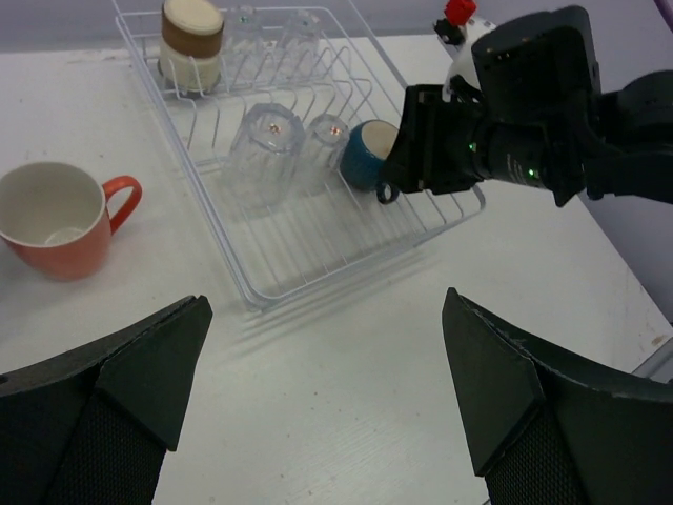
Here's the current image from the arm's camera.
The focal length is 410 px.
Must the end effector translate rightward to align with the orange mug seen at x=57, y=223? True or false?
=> False
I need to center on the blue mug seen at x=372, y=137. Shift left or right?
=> Right
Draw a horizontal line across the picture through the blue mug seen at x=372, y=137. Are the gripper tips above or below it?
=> Below
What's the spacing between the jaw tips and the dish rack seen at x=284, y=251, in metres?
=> 0.35m
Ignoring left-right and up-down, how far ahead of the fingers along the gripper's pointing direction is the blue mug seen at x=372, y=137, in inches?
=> 15in
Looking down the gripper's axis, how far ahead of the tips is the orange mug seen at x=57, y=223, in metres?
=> 0.20m
